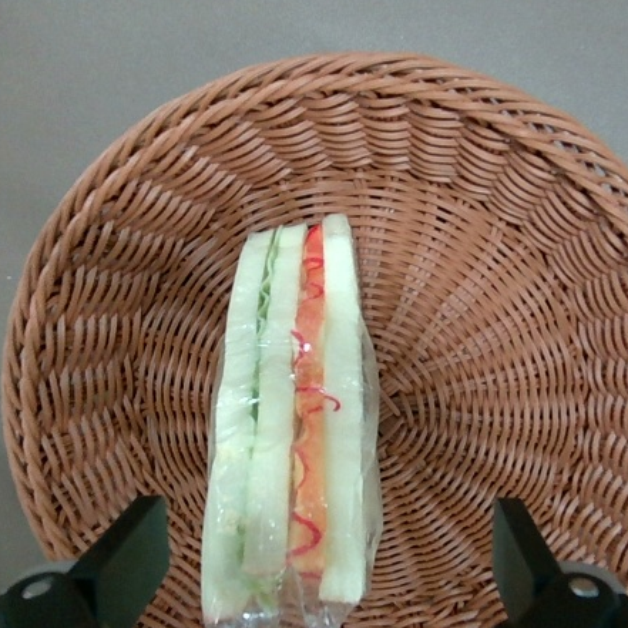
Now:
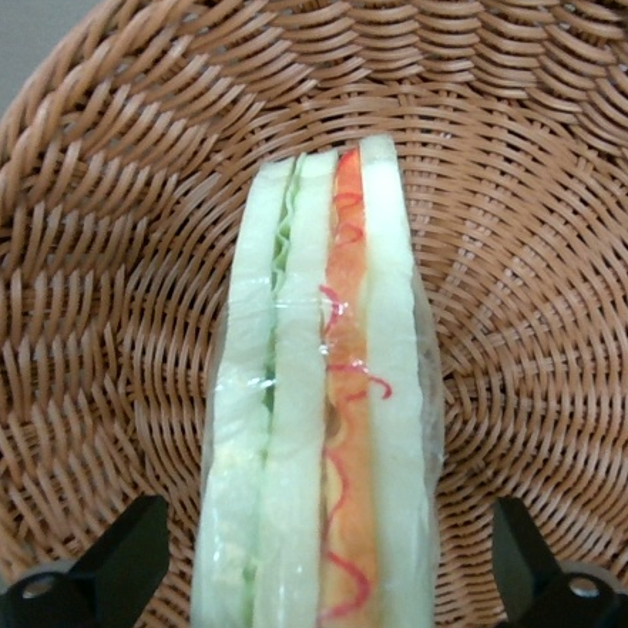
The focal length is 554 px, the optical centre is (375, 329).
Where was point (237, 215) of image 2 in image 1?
[230, 271]
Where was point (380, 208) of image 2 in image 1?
[336, 272]
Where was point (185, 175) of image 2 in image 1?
[189, 239]
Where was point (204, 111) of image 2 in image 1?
[205, 194]
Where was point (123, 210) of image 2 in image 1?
[141, 267]
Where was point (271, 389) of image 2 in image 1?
[256, 405]
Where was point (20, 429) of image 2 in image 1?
[60, 438]
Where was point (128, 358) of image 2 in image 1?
[143, 381]
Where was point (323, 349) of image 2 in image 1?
[293, 376]
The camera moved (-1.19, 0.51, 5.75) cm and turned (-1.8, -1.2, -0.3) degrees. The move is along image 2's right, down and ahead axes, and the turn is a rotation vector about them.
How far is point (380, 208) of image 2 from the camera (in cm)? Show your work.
In image 1: (336, 272)
Lens distortion: small
Without the rotation = (336, 272) rotated by (1.8, 1.2, 0.3) degrees = (348, 254)
Shift in y = 254 - 208 = 46 px
Pixels from centre = 254 - 329 = -75 px
Depth = (focal length * move down - pixels from centre * move ahead) / shift = (554 * 0.51 - (-75) * 5.75) / 46 = (282.54 - (-431.25)) / 46 = 713.79 / 46 = 15.5 cm
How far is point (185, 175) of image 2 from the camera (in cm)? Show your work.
In image 1: (189, 239)
Lens distortion: small
Without the rotation = (189, 239) rotated by (1.8, 1.2, 0.3) degrees = (201, 221)
Shift in y = 221 - 175 = 46 px
Pixels from centre = 221 - 329 = -108 px
Depth = (focal length * move down - pixels from centre * move ahead) / shift = (554 * 0.51 - (-108) * 5.75) / 46 = (282.54 - (-621)) / 46 = 903.54 / 46 = 19.6 cm
